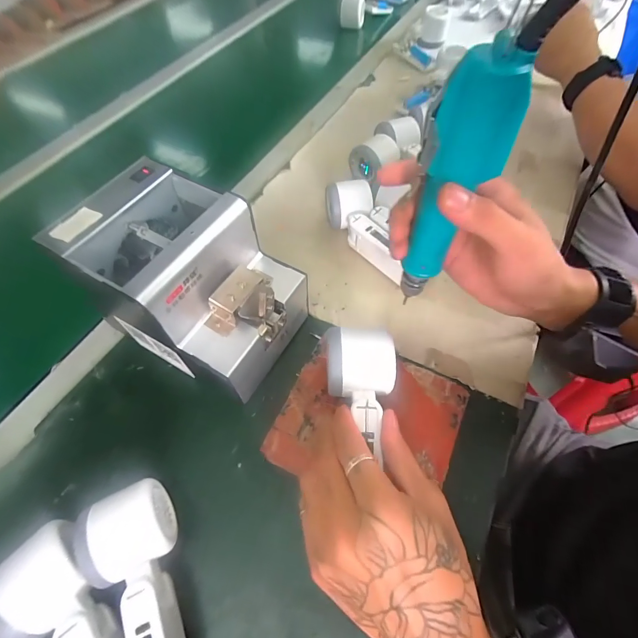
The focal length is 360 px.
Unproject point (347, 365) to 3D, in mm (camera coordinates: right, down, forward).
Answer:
(23, 37, 284)

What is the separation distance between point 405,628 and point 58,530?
9.97 inches

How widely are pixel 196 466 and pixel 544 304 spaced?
319 mm

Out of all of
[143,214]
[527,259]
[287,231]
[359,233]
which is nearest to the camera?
[527,259]

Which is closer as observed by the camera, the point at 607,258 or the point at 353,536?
the point at 353,536

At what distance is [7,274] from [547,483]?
4.222 ft

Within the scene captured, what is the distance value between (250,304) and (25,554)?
0.237m

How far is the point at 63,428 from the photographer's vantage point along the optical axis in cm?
34.3

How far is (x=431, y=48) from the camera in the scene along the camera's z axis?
2.370ft

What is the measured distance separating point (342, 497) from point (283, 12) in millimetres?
1356

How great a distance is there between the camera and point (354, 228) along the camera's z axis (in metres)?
0.422

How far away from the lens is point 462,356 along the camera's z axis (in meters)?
0.377

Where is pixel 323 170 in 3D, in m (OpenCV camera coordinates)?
(0.006, -0.227, 0.541)

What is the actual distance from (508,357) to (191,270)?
0.327 metres

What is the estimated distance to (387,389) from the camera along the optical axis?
287mm

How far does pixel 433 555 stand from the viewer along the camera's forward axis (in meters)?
0.194

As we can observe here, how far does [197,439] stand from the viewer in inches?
13.19

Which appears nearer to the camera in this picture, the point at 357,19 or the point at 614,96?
the point at 614,96

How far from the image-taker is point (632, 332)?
0.296 meters

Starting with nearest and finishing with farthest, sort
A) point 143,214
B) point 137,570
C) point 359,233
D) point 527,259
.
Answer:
1. point 527,259
2. point 137,570
3. point 143,214
4. point 359,233

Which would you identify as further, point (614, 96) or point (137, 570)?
point (614, 96)

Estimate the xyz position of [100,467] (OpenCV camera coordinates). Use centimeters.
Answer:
(-19.5, 13.2, 32.1)

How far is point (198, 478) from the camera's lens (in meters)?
0.318
